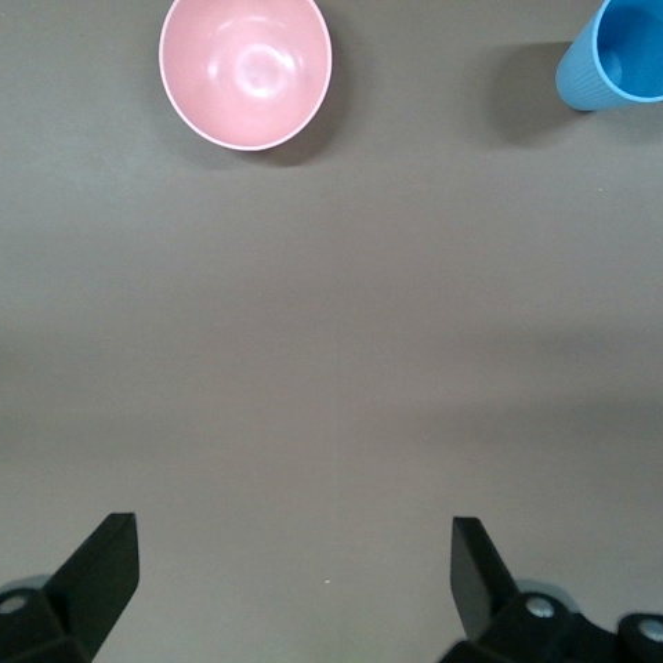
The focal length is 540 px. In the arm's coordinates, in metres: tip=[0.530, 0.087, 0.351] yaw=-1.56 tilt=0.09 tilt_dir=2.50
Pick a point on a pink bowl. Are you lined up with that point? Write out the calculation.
Pink bowl: at (243, 62)
Spot straight below the gripper: (339, 327)
Error right in the image ≈ -0.078 m
Error up in the image ≈ 0.234 m
Image right, in the arm's axes = (cos(yaw), sin(yaw)) = (cos(-1.56), sin(-1.56)) = (0.011, -1.000)
Image up, in the arm's axes = (-sin(yaw), cos(yaw)) = (1.000, 0.011)
Move = error right × image right + error up × image up = -0.078 × (0.011, -1.000) + 0.234 × (1.000, 0.011) = (0.233, 0.081) m
Target = tip + move = (0.530, 0.087) + (0.233, 0.081) = (0.763, 0.168) m
Distance to move = √(0.233² + 0.081²) = 0.247 m
Lined up (within 0.02 m)? 0.247 ≥ 0.02, so no
